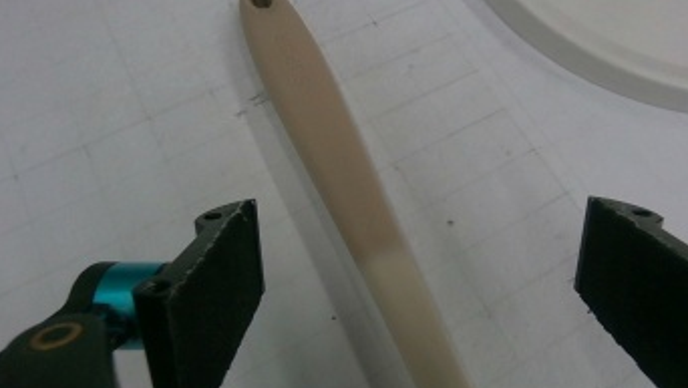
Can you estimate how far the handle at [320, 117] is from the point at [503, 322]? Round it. 9 cm
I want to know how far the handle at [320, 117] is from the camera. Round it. 15 cm
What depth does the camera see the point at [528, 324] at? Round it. 13 cm
